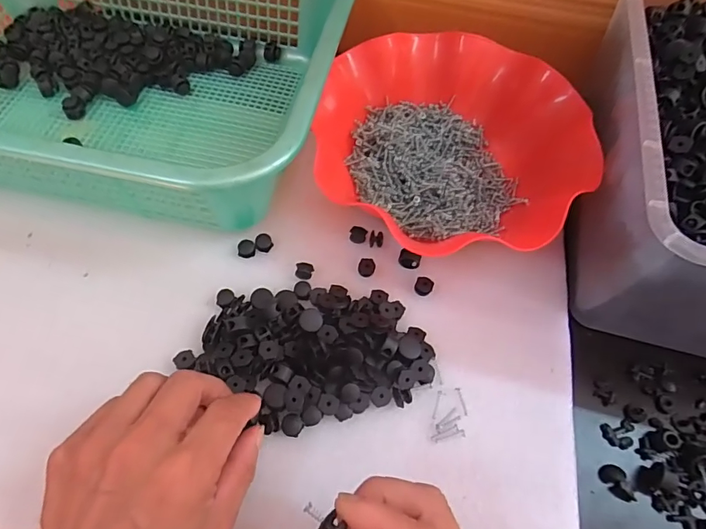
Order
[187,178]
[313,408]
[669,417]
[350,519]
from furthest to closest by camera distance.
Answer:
1. [669,417]
2. [313,408]
3. [187,178]
4. [350,519]

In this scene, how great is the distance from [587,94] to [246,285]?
36.1 centimetres

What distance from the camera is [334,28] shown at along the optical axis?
34.7cm

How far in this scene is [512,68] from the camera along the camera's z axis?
404 millimetres

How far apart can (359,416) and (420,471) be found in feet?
0.168

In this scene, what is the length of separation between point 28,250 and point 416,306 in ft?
0.991

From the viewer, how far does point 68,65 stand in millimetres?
429

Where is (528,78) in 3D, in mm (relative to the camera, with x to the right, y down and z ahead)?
(152, -162, 402)

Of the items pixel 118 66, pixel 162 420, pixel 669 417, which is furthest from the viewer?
pixel 118 66

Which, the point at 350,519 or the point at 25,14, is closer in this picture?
the point at 350,519

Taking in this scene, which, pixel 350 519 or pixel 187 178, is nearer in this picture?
pixel 350 519

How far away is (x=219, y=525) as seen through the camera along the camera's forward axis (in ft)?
0.755

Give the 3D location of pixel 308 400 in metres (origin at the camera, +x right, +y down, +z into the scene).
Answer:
(-0.030, 0.090, 0.298)

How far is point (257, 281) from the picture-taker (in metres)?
0.341

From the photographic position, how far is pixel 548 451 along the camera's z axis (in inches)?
12.04

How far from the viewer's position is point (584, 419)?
32.4cm

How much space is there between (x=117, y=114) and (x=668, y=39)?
18.03 inches

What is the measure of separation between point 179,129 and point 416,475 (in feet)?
1.157

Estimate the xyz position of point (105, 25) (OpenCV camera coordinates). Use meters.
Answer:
(-0.260, -0.250, 0.467)

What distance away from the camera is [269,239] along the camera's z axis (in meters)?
0.361

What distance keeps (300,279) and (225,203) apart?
7.9 cm

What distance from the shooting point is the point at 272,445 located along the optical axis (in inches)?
11.45

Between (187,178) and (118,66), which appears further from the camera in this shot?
(118,66)
